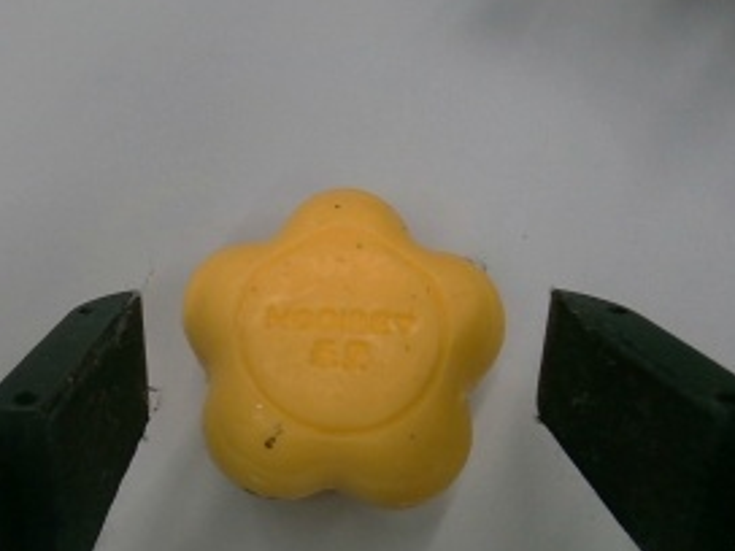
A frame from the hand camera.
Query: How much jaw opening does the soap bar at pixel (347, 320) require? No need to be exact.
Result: Approximately 6 cm.
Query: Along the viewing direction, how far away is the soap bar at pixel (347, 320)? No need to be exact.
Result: Around 11 cm.
